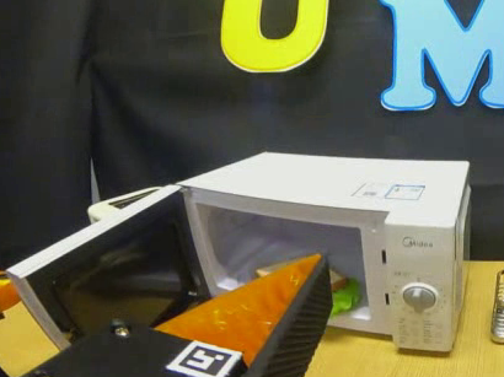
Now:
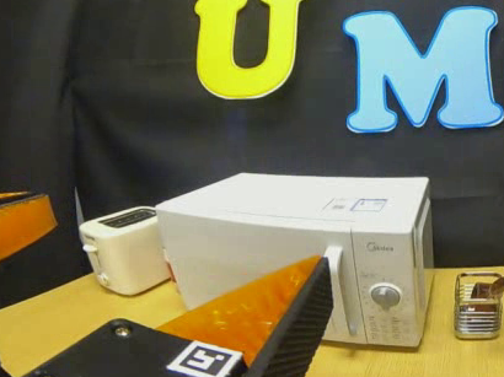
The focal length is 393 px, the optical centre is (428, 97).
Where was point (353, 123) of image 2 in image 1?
[388, 100]
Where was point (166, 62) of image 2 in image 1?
[189, 34]
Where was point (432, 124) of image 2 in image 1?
[473, 103]
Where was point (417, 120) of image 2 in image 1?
[457, 99]
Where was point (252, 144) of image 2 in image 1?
[278, 121]
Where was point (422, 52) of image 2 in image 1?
[464, 25]
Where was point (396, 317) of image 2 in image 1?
[429, 320]
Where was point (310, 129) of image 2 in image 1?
[341, 106]
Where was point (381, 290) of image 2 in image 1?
[415, 291]
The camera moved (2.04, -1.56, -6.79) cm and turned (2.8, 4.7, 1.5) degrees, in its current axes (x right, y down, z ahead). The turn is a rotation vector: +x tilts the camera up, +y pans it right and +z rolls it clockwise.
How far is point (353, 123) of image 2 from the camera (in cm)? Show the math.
In image 1: (388, 100)
Lens distortion: small
Corrected for the turn = (388, 100) rotated by (-2.8, -4.7, -1.5) degrees = (355, 121)
Disparity in x = 355 - 353 = 2 px, too small to triangulate
Depth ≈ 85.4 cm
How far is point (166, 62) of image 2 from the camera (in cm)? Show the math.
In image 1: (189, 34)
Lens distortion: too large to triangulate
Depth ≈ 87.2 cm
